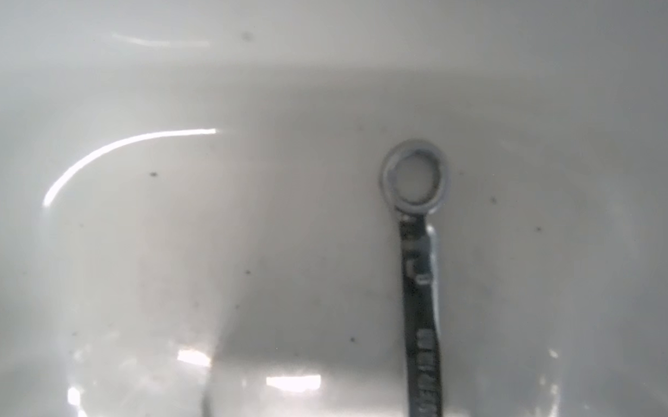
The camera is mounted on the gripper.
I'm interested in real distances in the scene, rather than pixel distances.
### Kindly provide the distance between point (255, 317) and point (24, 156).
Measured point to point, point (255, 317) and point (24, 156) are 5.8cm apart.

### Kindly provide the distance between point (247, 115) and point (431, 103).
Measured point to point, point (247, 115) and point (431, 103) are 3.9cm apart.

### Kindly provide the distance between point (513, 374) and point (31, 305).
Measured point to point, point (513, 374) and point (31, 305) are 12.2cm apart.

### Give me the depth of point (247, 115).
The estimated depth of point (247, 115) from the camera is 7.6cm.

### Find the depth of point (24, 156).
From the viewpoint of this photo, point (24, 156) is 7.4cm away.

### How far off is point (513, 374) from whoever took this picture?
Along the camera's viewing axis, point (513, 374) is 9.3cm out.

